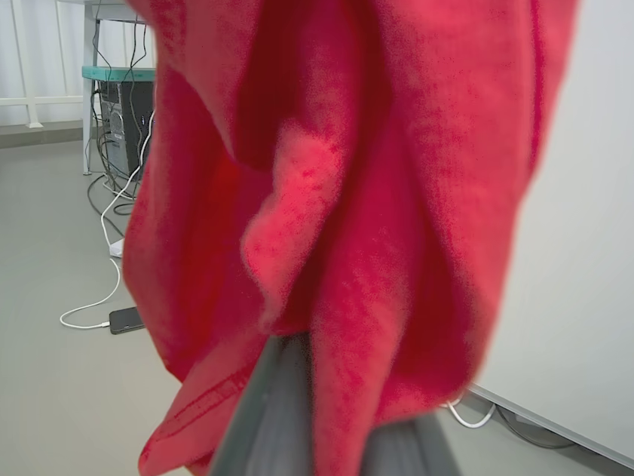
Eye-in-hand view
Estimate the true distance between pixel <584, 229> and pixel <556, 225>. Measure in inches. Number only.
1.5
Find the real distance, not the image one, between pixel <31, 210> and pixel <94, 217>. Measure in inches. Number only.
10.6
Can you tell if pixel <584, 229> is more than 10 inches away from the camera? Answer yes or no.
yes
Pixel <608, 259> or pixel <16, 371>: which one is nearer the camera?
pixel <608, 259>
